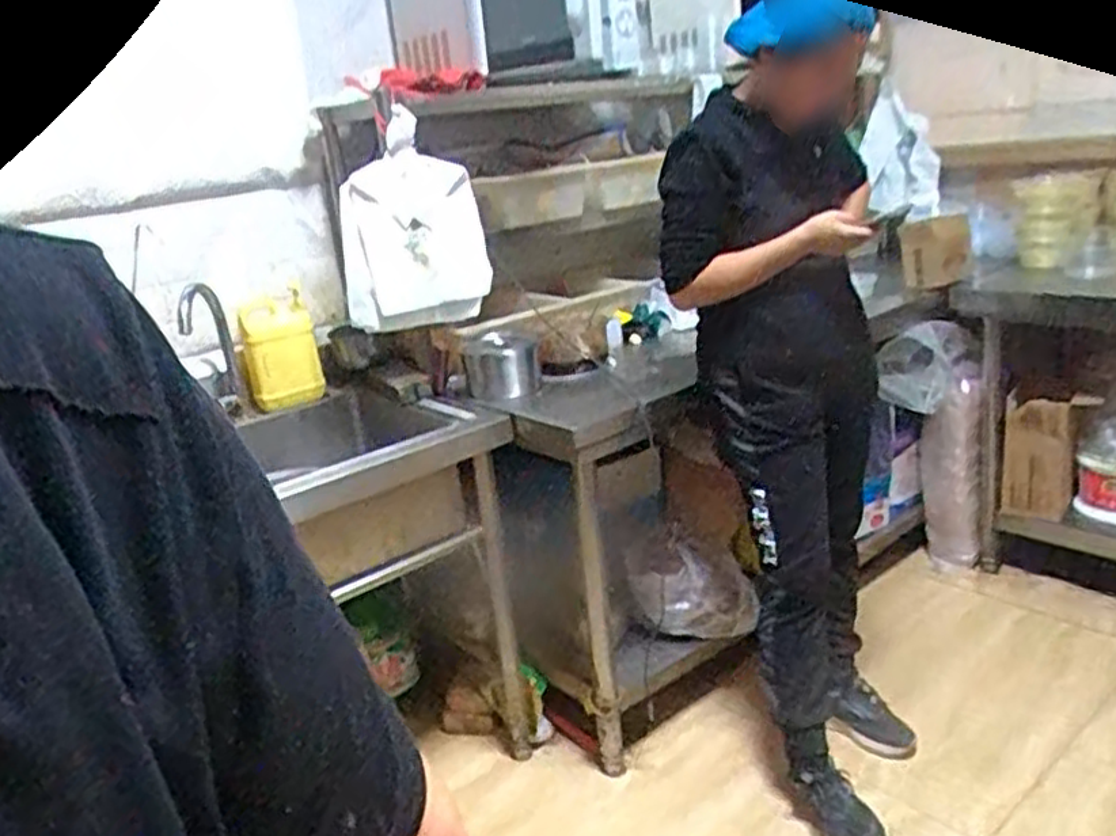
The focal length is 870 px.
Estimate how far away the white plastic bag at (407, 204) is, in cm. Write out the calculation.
Opposite edges: (394, 104), (425, 325)
Physical span ≈ 42.1 cm
Apparent span = √((425 − 394)² + (325 − 104)²) = 223 px
Depth = focal length × physical span ÷ apparent span = 870 × 42.1 ÷ 223 = 164.2 cm
